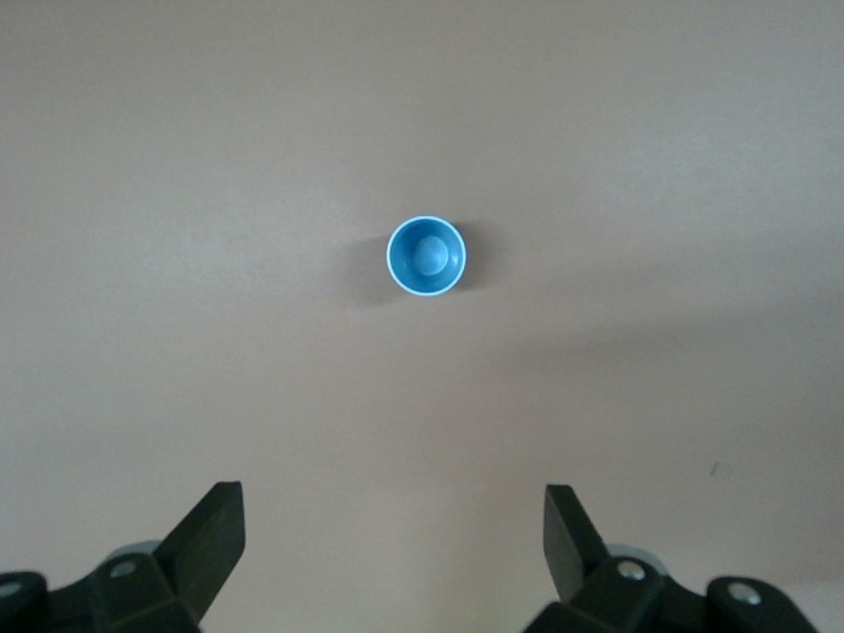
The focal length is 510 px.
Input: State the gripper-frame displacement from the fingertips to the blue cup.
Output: Right 10 mm, up 108 mm and forward 436 mm.
